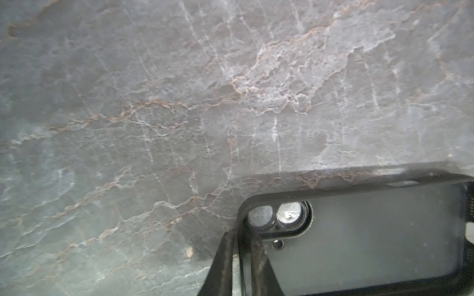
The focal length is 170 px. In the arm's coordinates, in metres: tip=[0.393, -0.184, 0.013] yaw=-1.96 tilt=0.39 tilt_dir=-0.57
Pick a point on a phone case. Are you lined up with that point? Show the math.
Phone case: at (371, 238)
Going straight down, the gripper lands at: (240, 236)
Error right in the picture ≈ 0.084 m
Error up in the picture ≈ -0.005 m
Picture right, in the arm's axes = (cos(yaw), sin(yaw)) = (cos(-1.96), sin(-1.96)) = (-0.379, -0.925)
Picture up, in the arm's axes = (-sin(yaw), cos(yaw)) = (0.925, -0.379)
Move = error right × picture right + error up × picture up = 0.084 × (-0.379, -0.925) + (-0.005) × (0.925, -0.379) = (-0.036, -0.076) m
Goal = tip + move = (0.393, -0.184) + (-0.036, -0.076) = (0.357, -0.260) m
Length of the move = √((-0.036)² + (-0.076)²) = 0.084 m
Lined up (within 0.02 m)? 0.084 ≥ 0.02, so no
